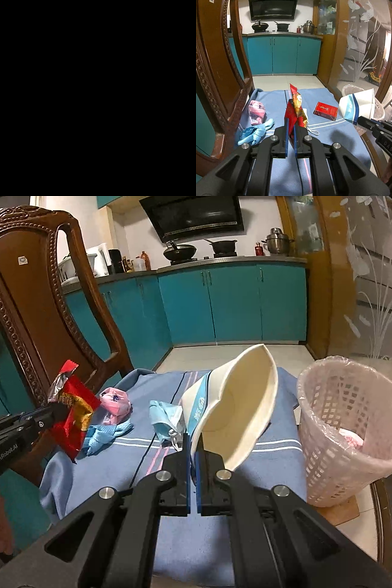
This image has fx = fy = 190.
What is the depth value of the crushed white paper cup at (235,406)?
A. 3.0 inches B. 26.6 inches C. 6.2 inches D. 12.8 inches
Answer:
C
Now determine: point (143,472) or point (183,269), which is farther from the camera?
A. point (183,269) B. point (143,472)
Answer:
A
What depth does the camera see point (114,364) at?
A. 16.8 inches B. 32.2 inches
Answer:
A
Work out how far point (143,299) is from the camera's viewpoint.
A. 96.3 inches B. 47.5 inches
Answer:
B
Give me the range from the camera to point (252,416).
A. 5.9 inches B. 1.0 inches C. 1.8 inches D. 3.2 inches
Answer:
A
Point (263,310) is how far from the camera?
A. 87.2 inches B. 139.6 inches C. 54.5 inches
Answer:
C
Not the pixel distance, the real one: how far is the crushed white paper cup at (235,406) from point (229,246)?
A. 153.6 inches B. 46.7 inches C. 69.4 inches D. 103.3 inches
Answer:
C
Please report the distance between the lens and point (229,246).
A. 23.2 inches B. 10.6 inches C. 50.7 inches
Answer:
C
